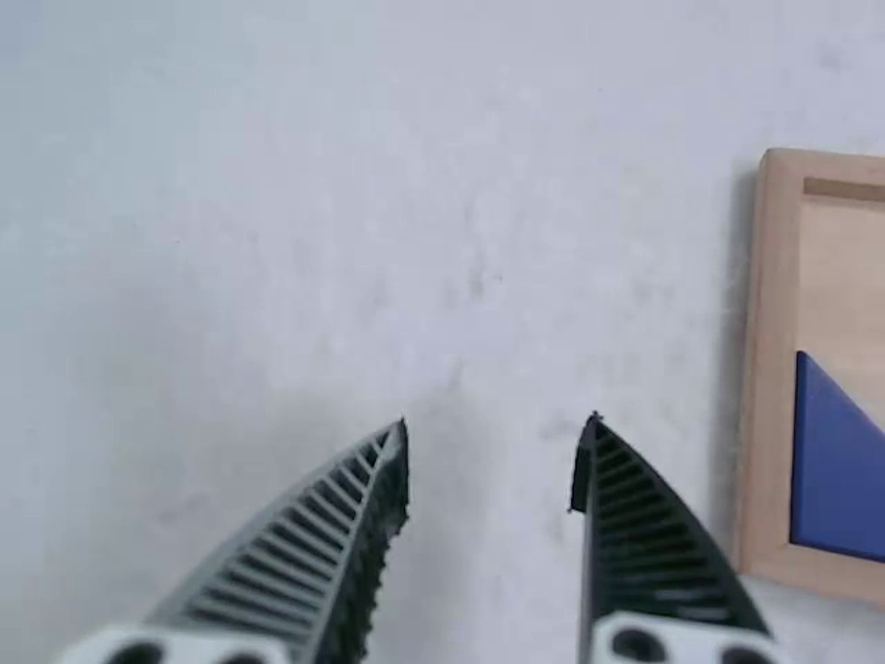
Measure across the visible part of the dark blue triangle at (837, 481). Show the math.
Actual size ≈ 3.8 cm
Endpoints: (837, 383), (837, 552)
Size in pixels = 552 - 383 = 169 px
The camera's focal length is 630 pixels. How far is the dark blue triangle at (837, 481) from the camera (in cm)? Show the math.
Distance = focal length × actual size / size in pixels = 630 × 3.8 / 169 = 14.2 cm
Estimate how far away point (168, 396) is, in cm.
16.9
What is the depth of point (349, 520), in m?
0.103
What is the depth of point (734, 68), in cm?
18.7
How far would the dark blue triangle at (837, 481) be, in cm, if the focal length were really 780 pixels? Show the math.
Distance = focal length × actual size / size in pixels = 780 × 3.8 / 169 = 17.5 cm
